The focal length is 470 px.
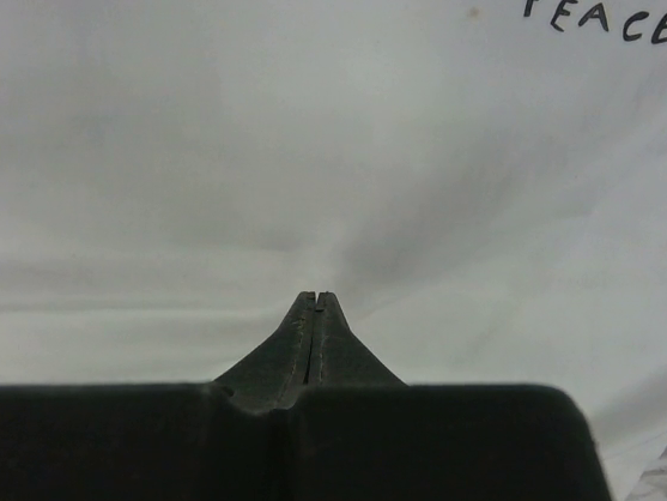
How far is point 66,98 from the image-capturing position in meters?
0.140

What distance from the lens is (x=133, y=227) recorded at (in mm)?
163

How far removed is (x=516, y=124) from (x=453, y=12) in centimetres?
4.2

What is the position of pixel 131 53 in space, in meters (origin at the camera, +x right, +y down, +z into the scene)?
(-0.058, -0.057, 0.134)

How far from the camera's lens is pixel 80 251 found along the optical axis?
16.7cm

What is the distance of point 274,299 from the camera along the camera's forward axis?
18.3cm

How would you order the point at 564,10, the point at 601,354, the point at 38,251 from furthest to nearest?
the point at 601,354, the point at 38,251, the point at 564,10

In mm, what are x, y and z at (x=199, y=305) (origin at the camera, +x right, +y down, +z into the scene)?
(-52, 21, 182)

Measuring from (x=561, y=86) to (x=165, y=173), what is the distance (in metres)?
0.130

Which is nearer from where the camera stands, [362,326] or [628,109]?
[628,109]

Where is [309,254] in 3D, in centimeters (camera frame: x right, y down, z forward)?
(-0.9, 0.1, 17.3)

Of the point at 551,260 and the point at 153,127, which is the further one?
the point at 551,260

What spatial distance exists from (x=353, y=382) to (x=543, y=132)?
0.382 feet

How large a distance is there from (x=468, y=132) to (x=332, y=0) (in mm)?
59

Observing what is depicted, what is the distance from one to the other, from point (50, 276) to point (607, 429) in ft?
0.879

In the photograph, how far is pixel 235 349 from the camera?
0.640 feet

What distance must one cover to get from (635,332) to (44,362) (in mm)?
253

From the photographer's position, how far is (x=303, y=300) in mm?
137

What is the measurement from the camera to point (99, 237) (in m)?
0.164

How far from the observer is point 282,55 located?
137mm

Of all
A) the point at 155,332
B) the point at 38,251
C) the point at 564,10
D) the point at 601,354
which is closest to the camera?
the point at 564,10

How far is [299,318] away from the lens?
119mm

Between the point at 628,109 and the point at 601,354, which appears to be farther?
the point at 601,354
